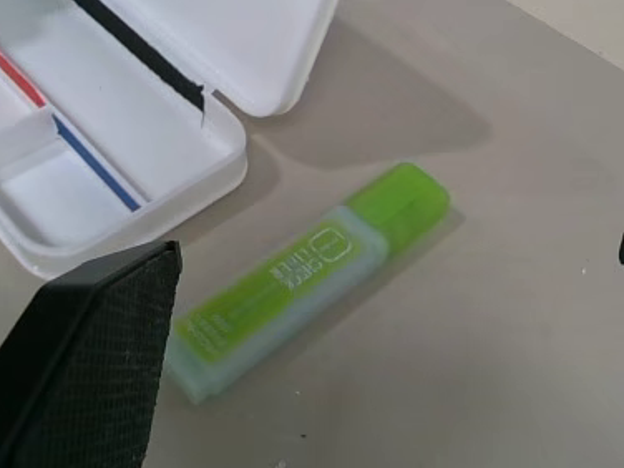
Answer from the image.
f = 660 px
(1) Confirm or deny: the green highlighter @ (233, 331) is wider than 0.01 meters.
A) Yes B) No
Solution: A)
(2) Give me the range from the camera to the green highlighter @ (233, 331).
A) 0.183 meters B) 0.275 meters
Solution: A)
